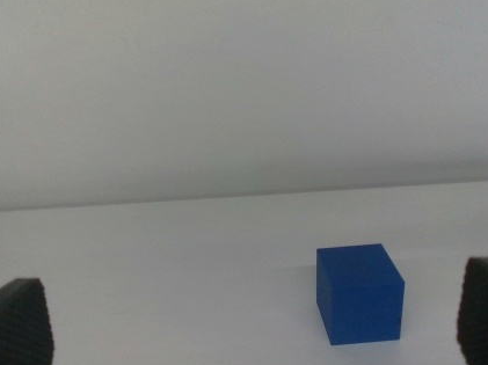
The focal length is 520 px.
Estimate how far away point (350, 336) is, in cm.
37.1
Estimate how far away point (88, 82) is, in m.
0.58
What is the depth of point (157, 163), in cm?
62.4
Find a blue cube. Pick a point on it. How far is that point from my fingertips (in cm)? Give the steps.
Where the fingertips would meet: at (255, 307), depth ≈ 11.9 cm
Blue cube: at (359, 292), depth ≈ 35.6 cm
Forward = object depth - fingertip depth = 35.6 - 11.9 = 23.7 cm
Right of the fingertips ≈ 7.8 cm
Down from the fingertips ≈ 4.7 cm
Distance = √(forward² + right² + down²) = √(23.7² + 7.8² + 4.7²) = 25.4 cm
